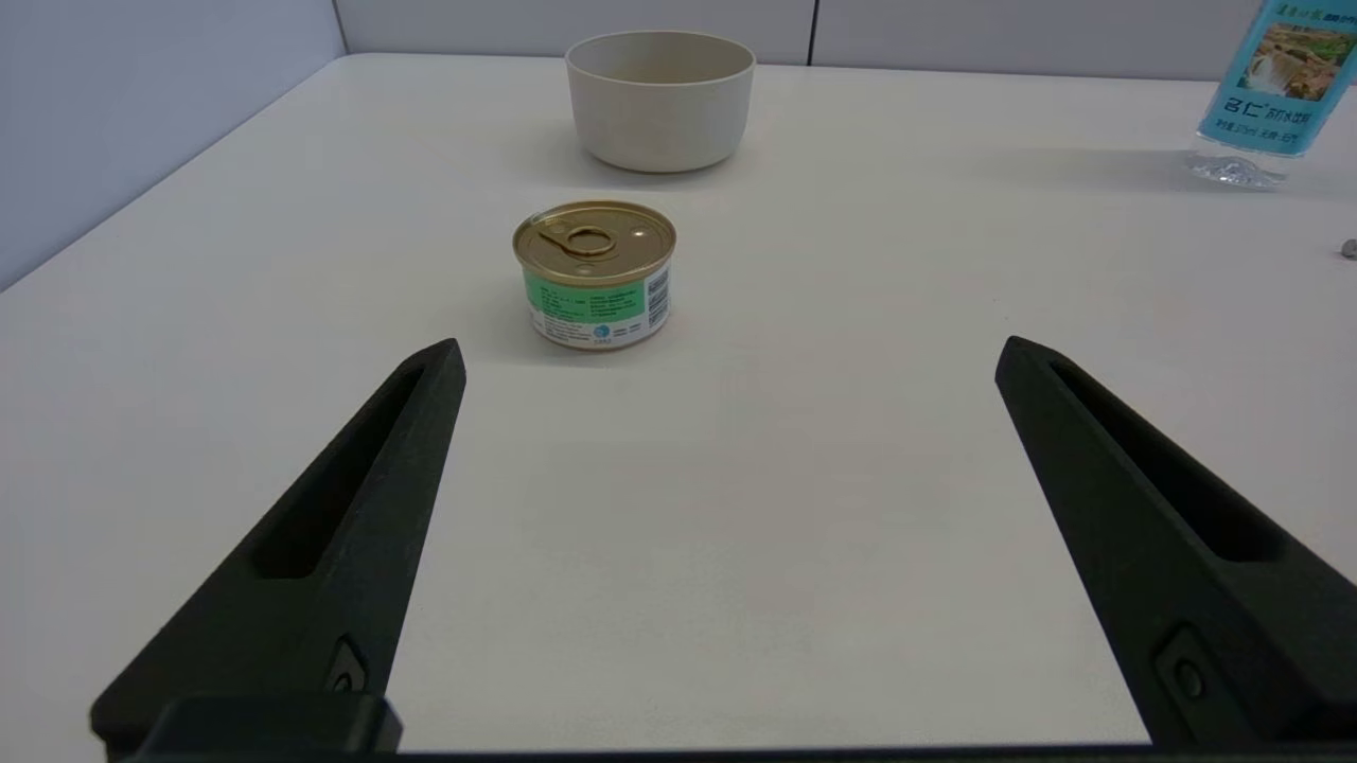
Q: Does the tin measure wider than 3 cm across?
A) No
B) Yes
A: B
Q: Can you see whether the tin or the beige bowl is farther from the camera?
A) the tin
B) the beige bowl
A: B
